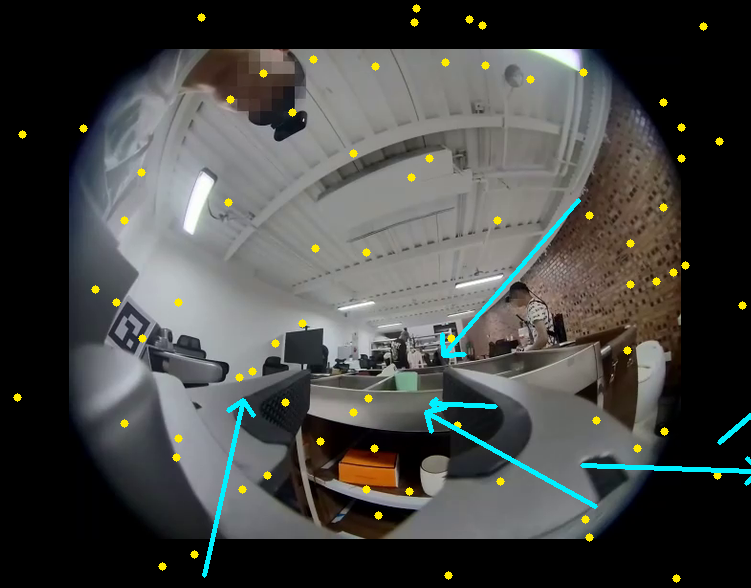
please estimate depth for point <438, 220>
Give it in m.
2.13 m
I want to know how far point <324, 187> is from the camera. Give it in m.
1.49 m
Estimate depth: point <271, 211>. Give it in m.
1.48 m
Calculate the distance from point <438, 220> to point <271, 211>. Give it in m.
2.48 m
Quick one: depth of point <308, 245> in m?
2.38 m
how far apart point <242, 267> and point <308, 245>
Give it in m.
1.74 m
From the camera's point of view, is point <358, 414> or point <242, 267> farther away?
Point <242, 267>
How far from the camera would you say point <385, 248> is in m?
2.69 m
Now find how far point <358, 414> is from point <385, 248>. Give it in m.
2.71 m
